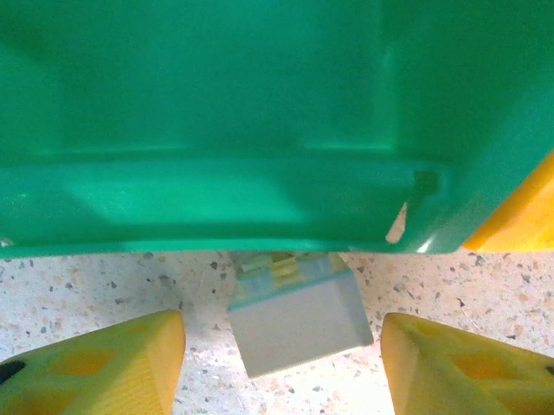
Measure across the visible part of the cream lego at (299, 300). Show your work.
True size ≈ 3.1 cm
Edge pixels: (229, 320), (357, 284)
Size in pixels = √((357 − 229)² + (320 − 284)²) = 133 px
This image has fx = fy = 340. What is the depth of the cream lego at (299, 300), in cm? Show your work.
Distance = focal length × true size ÷ size in pixels = 340 × 3.1 ÷ 133 = 7.9 cm
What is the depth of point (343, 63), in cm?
10.1
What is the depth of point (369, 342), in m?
0.08
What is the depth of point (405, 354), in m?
0.08
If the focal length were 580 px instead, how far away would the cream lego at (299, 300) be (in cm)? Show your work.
Distance = focal length × true size ÷ size in pixels = 580 × 3.1 ÷ 133 = 13.5 cm
